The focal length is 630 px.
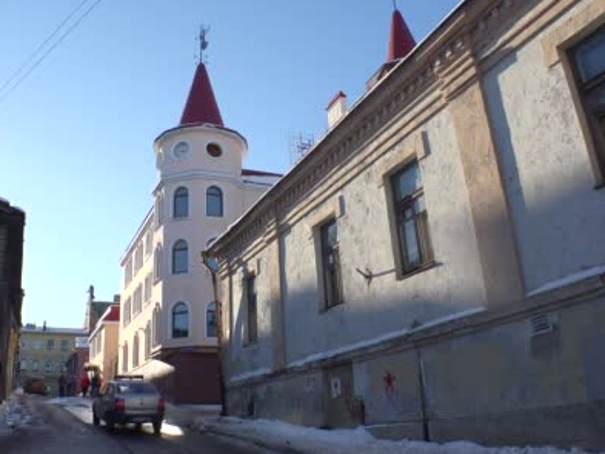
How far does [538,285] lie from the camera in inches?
358

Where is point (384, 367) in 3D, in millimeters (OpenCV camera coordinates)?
(1549, 2686, 12211)

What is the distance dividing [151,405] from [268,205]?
6.42 meters

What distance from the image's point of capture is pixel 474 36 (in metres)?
10.5

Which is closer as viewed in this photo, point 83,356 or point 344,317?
point 344,317

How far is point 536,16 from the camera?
936cm

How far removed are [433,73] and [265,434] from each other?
28.3ft

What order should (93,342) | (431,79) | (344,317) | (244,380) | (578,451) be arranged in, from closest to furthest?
(578,451)
(431,79)
(344,317)
(244,380)
(93,342)

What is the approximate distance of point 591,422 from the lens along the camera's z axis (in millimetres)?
8009

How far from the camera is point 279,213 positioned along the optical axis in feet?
57.7

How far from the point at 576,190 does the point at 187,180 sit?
86.7ft

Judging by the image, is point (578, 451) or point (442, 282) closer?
point (578, 451)

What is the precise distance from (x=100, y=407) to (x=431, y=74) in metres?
13.5

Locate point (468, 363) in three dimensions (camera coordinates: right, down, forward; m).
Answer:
(2.61, 2.17, 10.18)

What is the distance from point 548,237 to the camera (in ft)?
29.3

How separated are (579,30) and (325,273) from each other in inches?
321

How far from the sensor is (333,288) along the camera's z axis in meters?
14.9

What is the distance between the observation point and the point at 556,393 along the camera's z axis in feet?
28.1

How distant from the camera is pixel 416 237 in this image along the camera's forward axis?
11940 millimetres

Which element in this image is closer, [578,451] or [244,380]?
[578,451]

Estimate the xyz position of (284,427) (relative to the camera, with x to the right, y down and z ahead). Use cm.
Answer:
(-46, 482, 1516)

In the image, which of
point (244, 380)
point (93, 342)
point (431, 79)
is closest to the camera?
point (431, 79)

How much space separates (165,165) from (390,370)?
24.4m
